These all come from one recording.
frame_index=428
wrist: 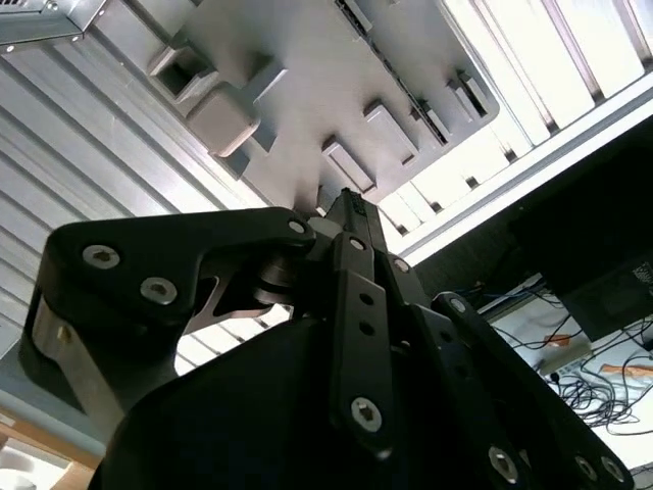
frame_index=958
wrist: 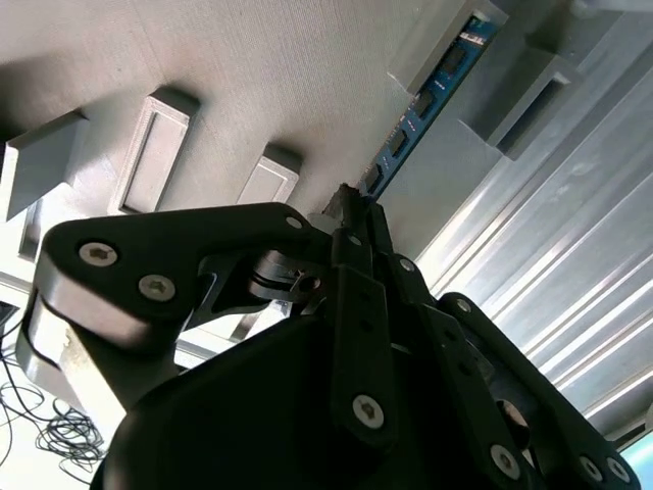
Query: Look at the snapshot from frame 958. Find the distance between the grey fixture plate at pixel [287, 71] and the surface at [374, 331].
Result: Approximately 4.4 inches
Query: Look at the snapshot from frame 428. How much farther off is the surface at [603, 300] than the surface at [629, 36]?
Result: Approximately 28.3 inches
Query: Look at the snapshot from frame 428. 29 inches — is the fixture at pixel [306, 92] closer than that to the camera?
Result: Yes
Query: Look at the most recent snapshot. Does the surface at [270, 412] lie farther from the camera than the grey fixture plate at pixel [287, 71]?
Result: No
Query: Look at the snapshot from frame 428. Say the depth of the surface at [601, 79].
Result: Approximately 12.7 inches
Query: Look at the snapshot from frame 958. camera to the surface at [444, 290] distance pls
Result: Approximately 8.7 inches
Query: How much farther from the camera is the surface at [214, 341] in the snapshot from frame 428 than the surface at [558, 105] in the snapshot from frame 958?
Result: 14.2 inches
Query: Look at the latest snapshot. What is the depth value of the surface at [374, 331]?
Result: Approximately 3.4 inches
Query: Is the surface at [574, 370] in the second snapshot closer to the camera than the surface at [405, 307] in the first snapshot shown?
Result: No
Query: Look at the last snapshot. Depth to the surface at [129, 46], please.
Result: Approximately 5.9 inches
